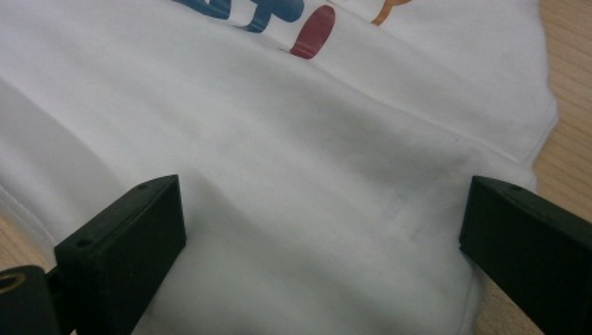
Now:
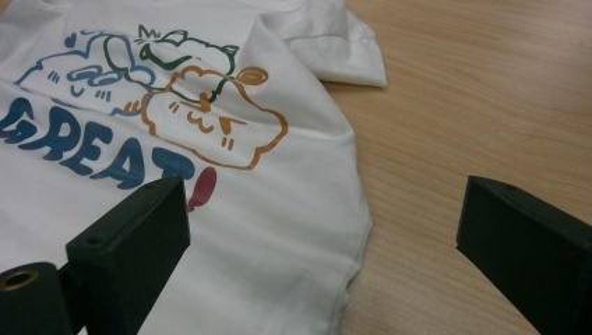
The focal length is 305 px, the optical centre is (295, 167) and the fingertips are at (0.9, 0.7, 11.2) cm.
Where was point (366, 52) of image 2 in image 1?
out of view
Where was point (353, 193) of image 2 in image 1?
[535, 70]
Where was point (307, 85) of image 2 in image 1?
out of view
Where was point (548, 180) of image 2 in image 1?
out of view
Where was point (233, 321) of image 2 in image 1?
[352, 202]
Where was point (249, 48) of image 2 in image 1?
out of view
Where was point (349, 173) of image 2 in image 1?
[531, 43]
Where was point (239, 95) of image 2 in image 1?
out of view
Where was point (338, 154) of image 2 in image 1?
[515, 15]
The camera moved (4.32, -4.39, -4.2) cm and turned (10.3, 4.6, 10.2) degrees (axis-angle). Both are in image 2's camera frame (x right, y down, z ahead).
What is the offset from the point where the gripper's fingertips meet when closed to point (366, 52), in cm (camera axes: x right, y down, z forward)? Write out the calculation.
Match in image 1: out of view, so can't triangulate
Estimated depth ~ 23.0 cm
Right of the camera = (x - centre x) * depth / focal length = (366 - 295) * 23.0 / 305 = 5.4 cm
Down from the camera = (y - centre y) * depth / focal length = (52 - 167) * 23.0 / 305 = -8.7 cm
Offset = (right, down, depth) - fingertips = (5.4, -8.7, 23.0) - (0.9, 0.7, 11.2) = (4.5, -9.4, 11.8) cm
Would closing now pinch that exact spot? no
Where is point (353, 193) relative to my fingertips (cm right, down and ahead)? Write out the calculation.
Match in image 1: (535, 70)
Lens distortion: small
Without the rotation = (535, 70) rotated by (-10.3, -4.6, -10.2) degrees = (474, 97)
Parallax in x = 474 - 353 = 121 px
Pixels from centre = 474 - 295 = 179 px
Depth = (focal length * move right - pixels from centre * move ahead) / parallax = (305 * 4.32 - 179 * (-4.2)) / 121 = (1317.6 - (-751.8)) / 121 = 2069.4 / 121 = 17.1 cm
Right of the camera = (x - centre x) * depth / focal length = (353 - 295) * 17.1 / 305 = 3.3 cm
Down from the camera = (y - centre y) * depth / focal length = (193 - 167) * 17.1 / 305 = 1.5 cm
Offset = (right, down, depth) - fingertips = (3.3, 1.5, 17.1) - (0.9, 0.7, 11.2) = (2.4, 0.8, 5.9) cm
Would closing now pinch that exact spot? no
